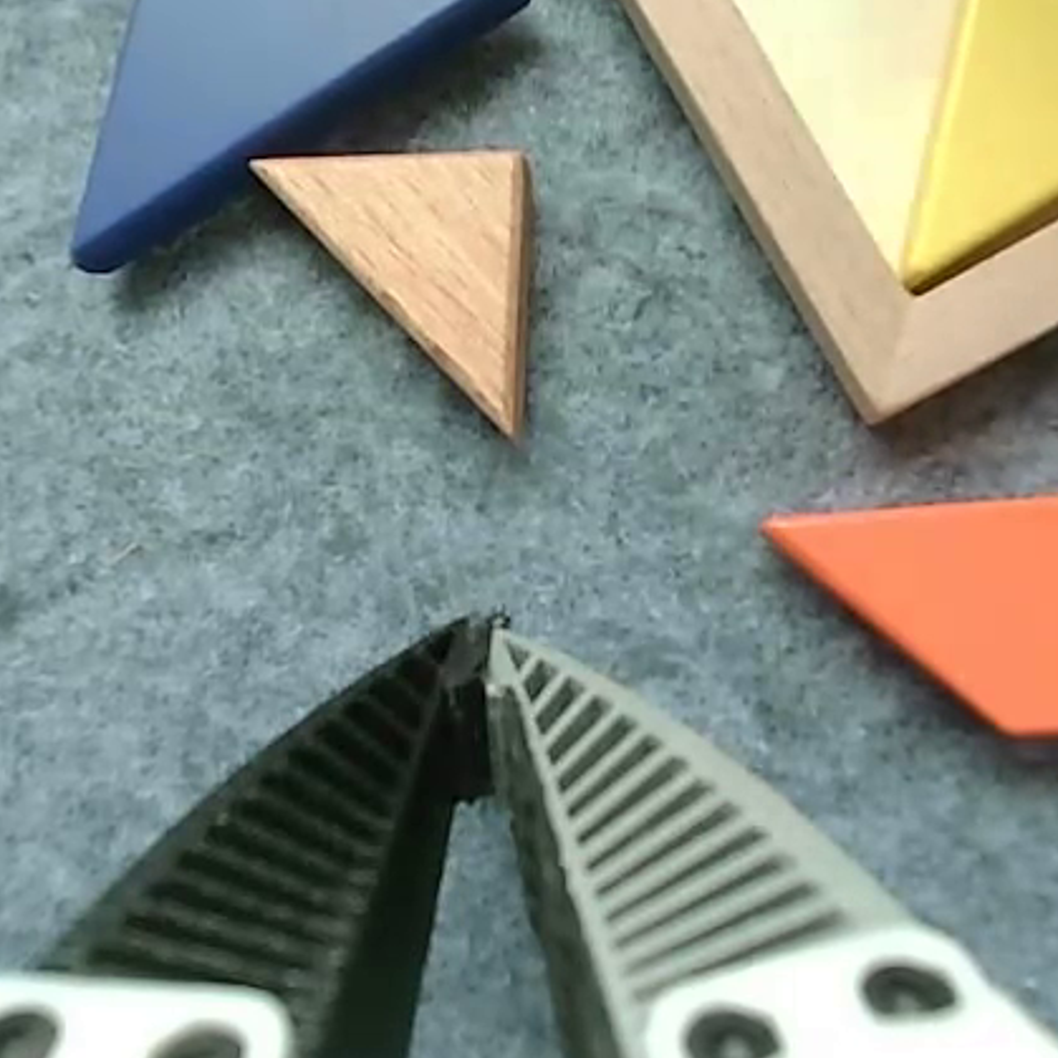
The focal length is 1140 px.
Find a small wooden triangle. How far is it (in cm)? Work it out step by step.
Pixel: (425, 228)
Opposite edges: (380, 304), (526, 165)
Size in the image = sqrt((526 - 380)^2 + (304 - 165)^2) = 202 px
Actual size ≈ 2.4 cm
Depth = focal length * actual size / size in the image = 1140 * 2.4 / 202 = 13.5 cm
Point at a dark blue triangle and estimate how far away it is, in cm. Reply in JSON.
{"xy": [266, 26], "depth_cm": 13.8}
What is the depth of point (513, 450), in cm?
14.0
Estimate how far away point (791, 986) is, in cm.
7.4
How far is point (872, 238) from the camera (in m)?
0.129
